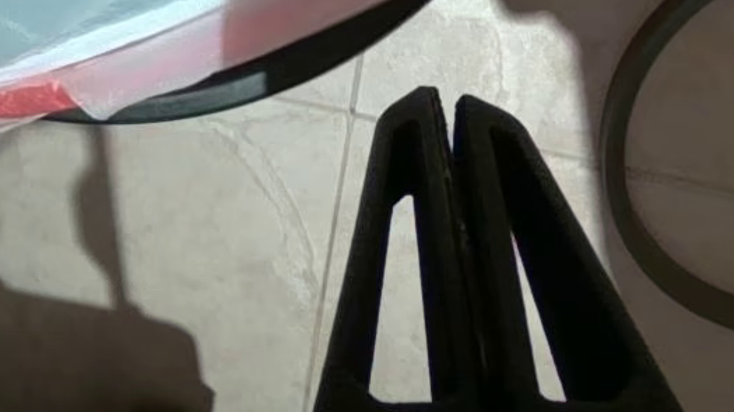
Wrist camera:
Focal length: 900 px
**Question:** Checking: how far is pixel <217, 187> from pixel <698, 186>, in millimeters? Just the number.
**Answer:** 290

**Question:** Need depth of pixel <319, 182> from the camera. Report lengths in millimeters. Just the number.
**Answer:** 556

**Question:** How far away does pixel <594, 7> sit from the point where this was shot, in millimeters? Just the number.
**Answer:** 478

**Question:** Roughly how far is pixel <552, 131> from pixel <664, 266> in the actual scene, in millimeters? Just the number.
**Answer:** 111

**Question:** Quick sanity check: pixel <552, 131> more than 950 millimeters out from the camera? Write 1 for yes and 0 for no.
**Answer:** 0

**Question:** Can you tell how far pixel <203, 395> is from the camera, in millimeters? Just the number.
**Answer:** 654

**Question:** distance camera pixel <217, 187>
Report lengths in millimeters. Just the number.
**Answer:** 567

